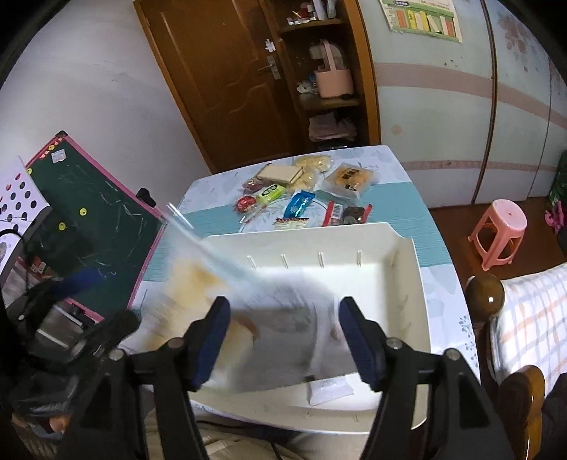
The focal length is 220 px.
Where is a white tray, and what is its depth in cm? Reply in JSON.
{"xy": [408, 269], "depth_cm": 24.0}
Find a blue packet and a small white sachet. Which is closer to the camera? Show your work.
Blue packet: pixel (299, 205), depth ≈ 43.2 cm
Small white sachet: pixel (330, 387), depth ≈ 22.4 cm
Compare the depths: 22.4 < 43.2
Closer: small white sachet
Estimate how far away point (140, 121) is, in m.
0.976
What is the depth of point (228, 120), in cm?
145.1
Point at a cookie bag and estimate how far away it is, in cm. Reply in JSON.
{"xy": [349, 179], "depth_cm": 41.0}
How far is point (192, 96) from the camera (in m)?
1.274
